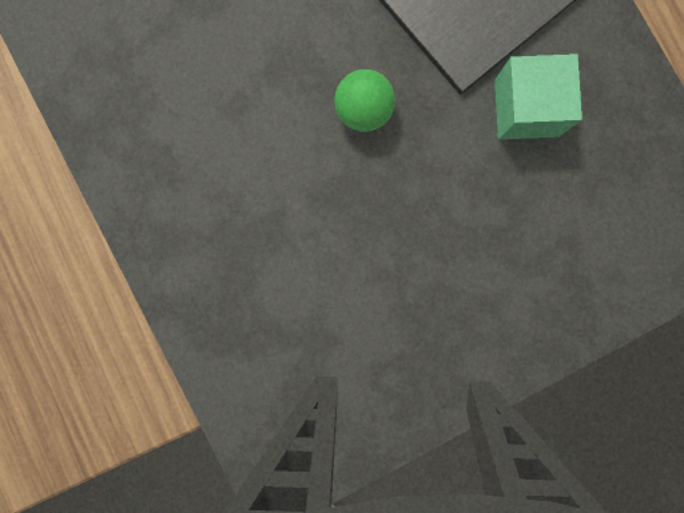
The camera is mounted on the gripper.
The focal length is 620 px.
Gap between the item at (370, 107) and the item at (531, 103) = 7.7cm
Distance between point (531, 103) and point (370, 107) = 10.7cm
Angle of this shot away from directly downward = 4°
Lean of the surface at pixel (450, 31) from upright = 90°
